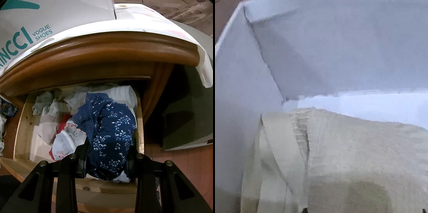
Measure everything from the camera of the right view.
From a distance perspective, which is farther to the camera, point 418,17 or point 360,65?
point 360,65

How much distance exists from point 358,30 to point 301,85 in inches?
3.09

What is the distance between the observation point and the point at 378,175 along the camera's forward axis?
0.10 metres

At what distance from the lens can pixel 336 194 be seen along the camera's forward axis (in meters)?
0.09

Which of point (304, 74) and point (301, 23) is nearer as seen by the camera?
point (301, 23)

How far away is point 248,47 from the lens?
0.555 ft

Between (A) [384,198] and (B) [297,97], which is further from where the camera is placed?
(B) [297,97]

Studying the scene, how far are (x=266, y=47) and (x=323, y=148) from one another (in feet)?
0.37

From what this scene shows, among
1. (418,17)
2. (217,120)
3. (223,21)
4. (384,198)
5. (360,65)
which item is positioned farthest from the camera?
(223,21)

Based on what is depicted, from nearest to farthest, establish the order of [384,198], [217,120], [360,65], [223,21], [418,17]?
[384,198] < [217,120] < [418,17] < [360,65] < [223,21]

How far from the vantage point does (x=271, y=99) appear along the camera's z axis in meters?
0.21

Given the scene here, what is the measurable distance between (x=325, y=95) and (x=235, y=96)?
10.7 cm

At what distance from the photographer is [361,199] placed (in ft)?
0.30

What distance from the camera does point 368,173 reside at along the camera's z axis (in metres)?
0.10

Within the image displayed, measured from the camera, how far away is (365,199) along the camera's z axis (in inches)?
3.56

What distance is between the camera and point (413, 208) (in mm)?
87

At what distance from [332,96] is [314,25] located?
0.272 ft

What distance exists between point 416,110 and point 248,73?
6.01 inches

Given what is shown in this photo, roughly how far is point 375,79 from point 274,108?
95 mm

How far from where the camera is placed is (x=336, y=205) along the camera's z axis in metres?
0.09

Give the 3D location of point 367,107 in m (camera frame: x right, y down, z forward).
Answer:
(0.044, 0.001, 0.226)

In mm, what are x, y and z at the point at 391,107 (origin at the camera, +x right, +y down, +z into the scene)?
(66, 0, 222)

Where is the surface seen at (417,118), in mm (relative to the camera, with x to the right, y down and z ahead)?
(89, 10, 212)
